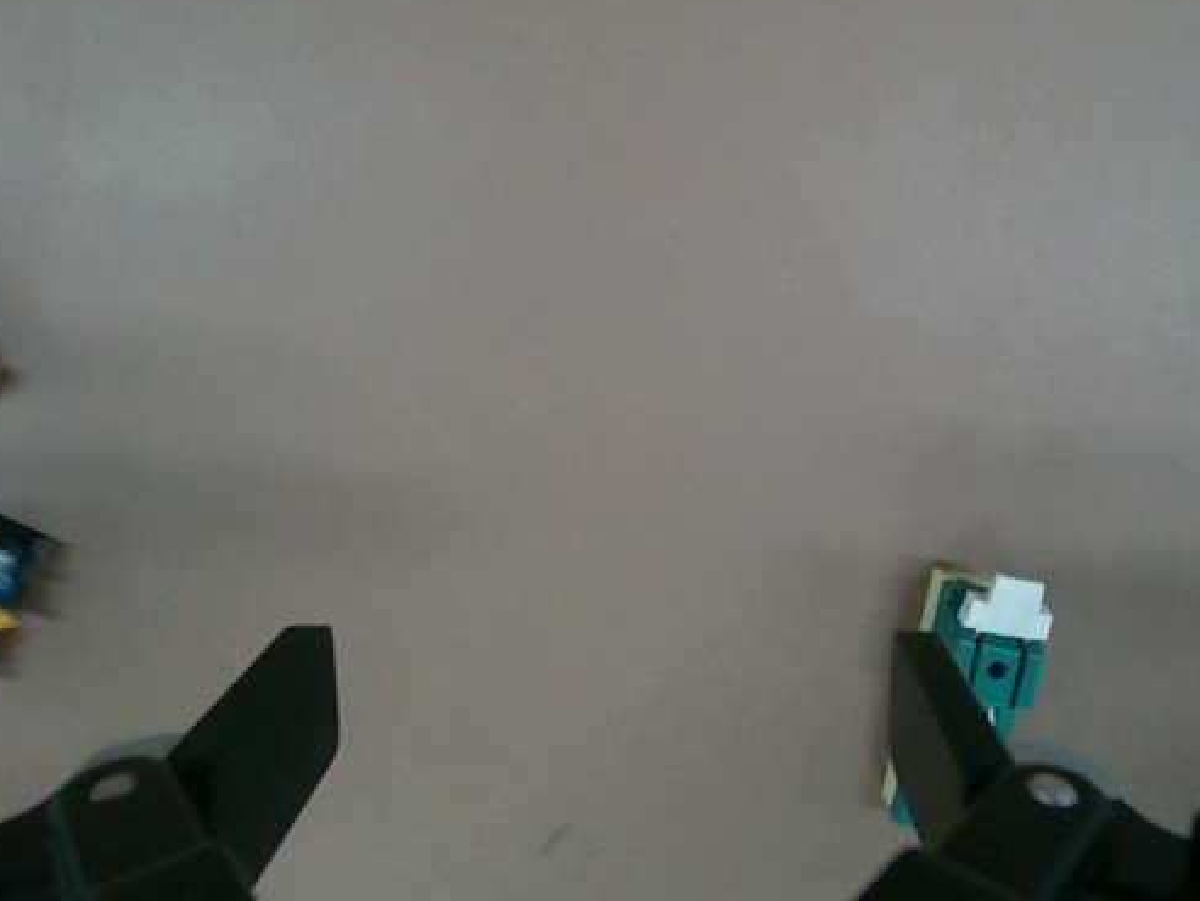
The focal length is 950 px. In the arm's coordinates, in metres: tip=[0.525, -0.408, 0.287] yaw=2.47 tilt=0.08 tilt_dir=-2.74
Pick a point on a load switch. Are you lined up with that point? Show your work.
Load switch: at (996, 658)
Where the gripper would land: (628, 446)
Error right in the image: about 0.166 m
Error up in the image: about -0.096 m
Image right, in the arm's axes = (cos(yaw), sin(yaw)) = (cos(2.47), sin(2.47)) = (-0.783, 0.622)
Image up, in the arm's axes = (-sin(yaw), cos(yaw)) = (-0.622, -0.783)
Move = error right * image right + error up * image up = 0.166 * (-0.783, 0.622) + (-0.096) * (-0.622, -0.783) = (-0.070, 0.178) m
Target = tip + move = (0.525, -0.408) + (-0.070, 0.178) = (0.455, -0.230) m
Distance to move = sqrt((-0.070)^2 + 0.178^2) = 0.191 m
Lined up (within 0.02 m)? 0.191 >= 0.02, so no
